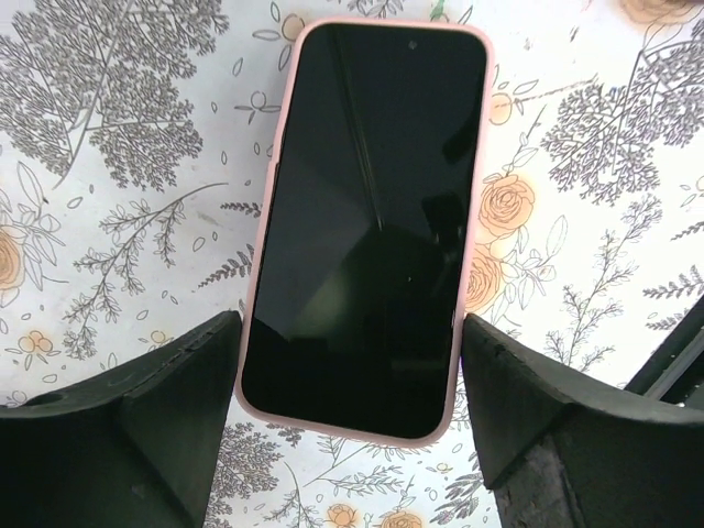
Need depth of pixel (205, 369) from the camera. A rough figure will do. ~11 centimetres
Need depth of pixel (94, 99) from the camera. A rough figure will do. ~18 centimetres
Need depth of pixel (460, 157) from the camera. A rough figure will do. ~14 centimetres
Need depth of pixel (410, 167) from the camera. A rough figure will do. ~14 centimetres
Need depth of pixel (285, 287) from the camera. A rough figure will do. ~14 centimetres
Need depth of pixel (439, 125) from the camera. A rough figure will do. ~14 centimetres
